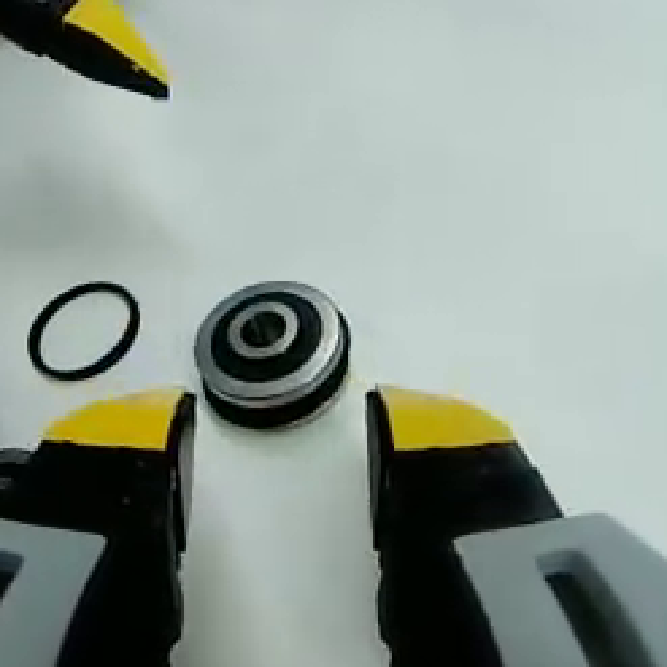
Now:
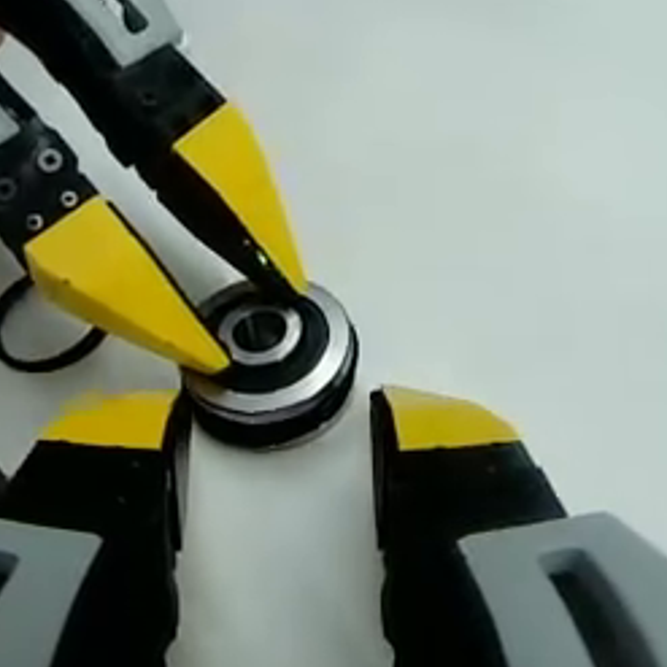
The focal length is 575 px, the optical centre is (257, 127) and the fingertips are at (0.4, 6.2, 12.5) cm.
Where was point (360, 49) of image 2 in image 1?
[350, 58]
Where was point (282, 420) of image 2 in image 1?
[284, 404]
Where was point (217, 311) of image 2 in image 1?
[228, 313]
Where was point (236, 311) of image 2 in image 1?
[244, 312]
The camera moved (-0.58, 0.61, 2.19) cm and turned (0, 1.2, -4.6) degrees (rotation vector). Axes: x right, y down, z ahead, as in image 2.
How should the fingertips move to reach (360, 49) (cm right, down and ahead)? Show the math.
In image 1: (350, 58)
Lens distortion: small
Corrected for the turn = (350, 58) rotated by (0, -1.2, 4.6) degrees = (343, 65)
Disparity in x = 343 − 360 = -17 px
Pixels from centre = 343 − 257 = 86 px
Depth = (focal length × move right − pixels from centre × move ahead) ÷ disparity = (575 × (-0.58) − 86 × 2.19) ÷ (-17) = (-333.5 − 188.34) ÷ (-17) = -521.84 ÷ (-17) = 30.7 cm
Right of the camera = (x − centre x) × depth ÷ focal length = (360 − 257) × 30.7 ÷ 575 = 5.5 cm
Down from the camera = (y − centre y) × depth ÷ focal length = (49 − 127) × 30.7 ÷ 575 = -4.2 cm
From the fingertips = (right, down, depth) − fingertips = (5.5, -4.2, 30.7) − (0.4, 6.2, 12.5) = (5.1, -10.4, 18.2) cm
Would the fingertips close on that exact spot? no
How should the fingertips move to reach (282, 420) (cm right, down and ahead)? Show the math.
In image 1: (284, 404)
Lens distortion: too large to triangulate
Depth by eye ≈ 11.4 cm
Right of the camera ≈ 0.6 cm
Down from the camera ≈ 6.4 cm
From the fingertips = (right, down, depth) − fingertips = (0.6, 6.4, 11.4) − (0.4, 6.2, 12.5) = (0.2, 0.2, -1.1) cm
Would the fingertips close on that exact spot? yes
